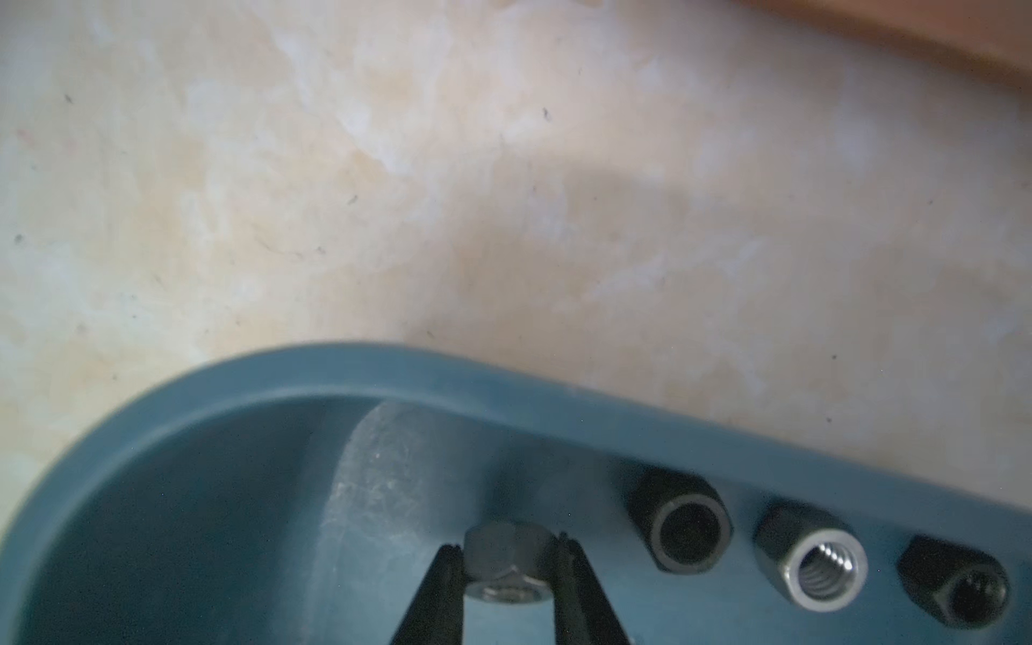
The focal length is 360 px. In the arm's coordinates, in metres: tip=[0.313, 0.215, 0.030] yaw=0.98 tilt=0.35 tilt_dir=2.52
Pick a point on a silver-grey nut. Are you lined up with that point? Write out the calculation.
Silver-grey nut: at (502, 544)
Where the gripper would land: (511, 550)
Error right in the picture ≈ -0.003 m
Error up in the picture ≈ 0.006 m
Picture right, in the arm's axes = (cos(yaw), sin(yaw)) = (cos(0.98), sin(0.98)) = (0.557, 0.830)
Picture up, in the arm's axes = (-sin(yaw), cos(yaw)) = (-0.830, 0.557)
Move = error right × picture right + error up × picture up = -0.003 × (0.557, 0.830) + 0.006 × (-0.830, 0.557) = (-0.007, 0.001) m
Target = tip + move = (0.313, 0.215) + (-0.007, 0.001) = (0.306, 0.216) m
Distance to move = √((-0.007)² + 0.001²) = 0.007 m
Lined up (within 0.02 m)? 0.007 < 0.02, so yes
